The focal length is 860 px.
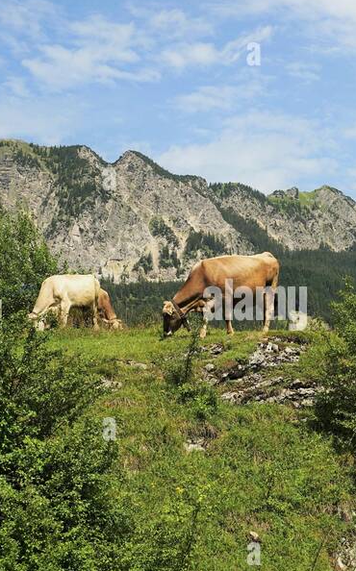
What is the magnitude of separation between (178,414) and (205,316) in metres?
6.12

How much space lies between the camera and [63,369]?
14308mm

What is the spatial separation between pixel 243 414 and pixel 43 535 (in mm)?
8579

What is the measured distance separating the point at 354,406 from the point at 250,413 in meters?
2.34

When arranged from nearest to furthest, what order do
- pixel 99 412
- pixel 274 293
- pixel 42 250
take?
pixel 99 412 → pixel 274 293 → pixel 42 250

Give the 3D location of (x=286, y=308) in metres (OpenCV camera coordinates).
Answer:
(3.16, 0.67, 24.82)

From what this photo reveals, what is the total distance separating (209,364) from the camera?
20709 mm

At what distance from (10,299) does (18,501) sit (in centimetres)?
1956

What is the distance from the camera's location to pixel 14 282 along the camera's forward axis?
42.8m

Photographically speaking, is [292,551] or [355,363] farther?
[355,363]

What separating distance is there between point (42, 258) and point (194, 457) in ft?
94.4

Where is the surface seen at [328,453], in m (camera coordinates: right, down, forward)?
(3.21, 3.59, 17.91)

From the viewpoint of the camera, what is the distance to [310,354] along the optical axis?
808 inches

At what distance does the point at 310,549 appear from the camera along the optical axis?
15.3 meters

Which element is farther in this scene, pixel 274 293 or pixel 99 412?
pixel 274 293

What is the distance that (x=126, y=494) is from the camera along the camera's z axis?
12910 mm

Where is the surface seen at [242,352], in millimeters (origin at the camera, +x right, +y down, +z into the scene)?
(1615, 1671, 21140)

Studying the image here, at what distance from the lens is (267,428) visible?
18.6 meters

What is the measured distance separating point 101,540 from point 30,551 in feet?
4.25

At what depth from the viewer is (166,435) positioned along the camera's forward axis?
709 inches

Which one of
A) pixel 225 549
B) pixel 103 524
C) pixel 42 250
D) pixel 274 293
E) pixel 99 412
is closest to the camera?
pixel 103 524

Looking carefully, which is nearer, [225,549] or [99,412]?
[225,549]

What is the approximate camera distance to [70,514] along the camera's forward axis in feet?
38.7
